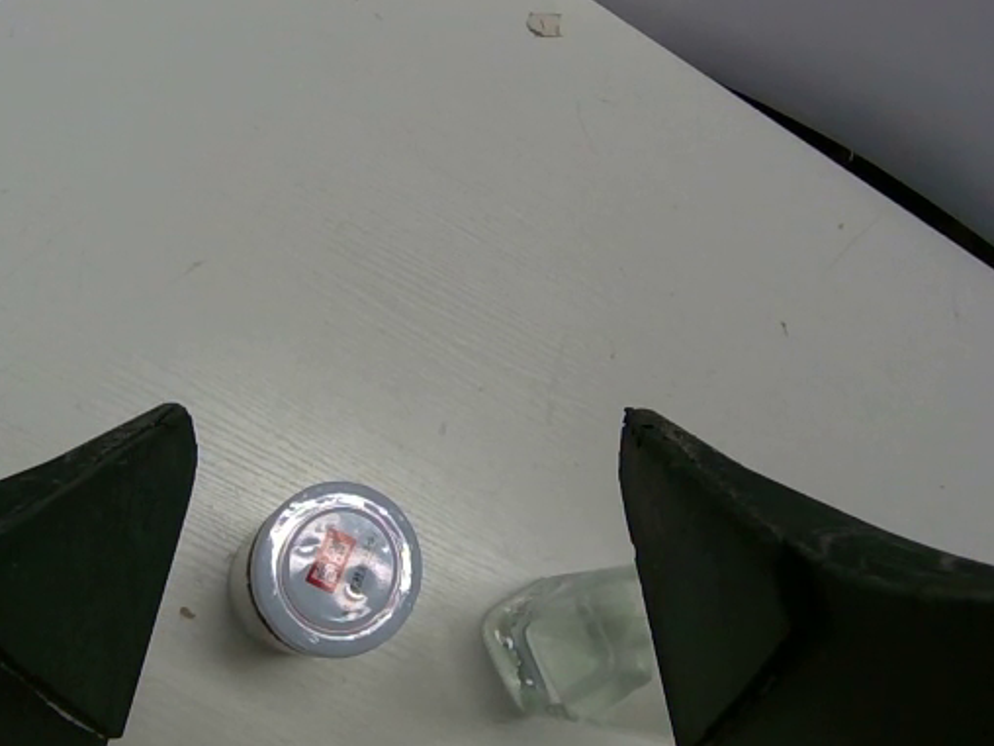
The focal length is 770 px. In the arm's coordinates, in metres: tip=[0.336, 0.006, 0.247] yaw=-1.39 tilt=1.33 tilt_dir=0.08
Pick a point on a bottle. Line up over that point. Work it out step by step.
Bottle: pixel (584, 676)
Going straight down, the gripper lands at: (273, 537)
Error right in the picture ≈ 0.145 m
Error up in the picture ≈ -0.044 m
Picture right, in the arm's axes = (cos(yaw), sin(yaw)) = (cos(-1.39), sin(-1.39)) = (0.180, -0.984)
Picture up, in the arm's axes = (-sin(yaw), cos(yaw)) = (0.984, 0.180)
Move = error right · picture right + error up · picture up = 0.145 · (0.180, -0.984) + (-0.044) · (0.984, 0.180) = (-0.017, -0.151) m
Goal = tip + move = (0.336, 0.006) + (-0.017, -0.151) = (0.319, -0.145) m
Distance to move = √((-0.017)² + (-0.151)²) = 0.152 m
Lined up before the move (within 0.02 m)? 0.152 ≥ 0.02, so no
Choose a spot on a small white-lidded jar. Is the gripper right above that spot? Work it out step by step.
Small white-lidded jar: pixel (325, 578)
Going straight down, the gripper lands at: (273, 537)
Error right in the picture ≈ 0.019 m
Error up in the picture ≈ -0.013 m
Picture right, in the arm's axes = (cos(yaw), sin(yaw)) = (cos(-1.39), sin(-1.39)) = (0.180, -0.984)
Picture up, in the arm's axes = (-sin(yaw), cos(yaw)) = (0.984, 0.180)
Move = error right · picture right + error up · picture up = 0.019 · (0.180, -0.984) + (-0.013) · (0.984, 0.180) = (-0.009, -0.021) m
Goal = tip + move = (0.336, 0.006) + (-0.009, -0.021) = (0.327, -0.015) m
Distance to move = √((-0.009)² + (-0.021)²) = 0.023 m
Lined up (within 0.02 m)? 0.023 ≥ 0.02, so no
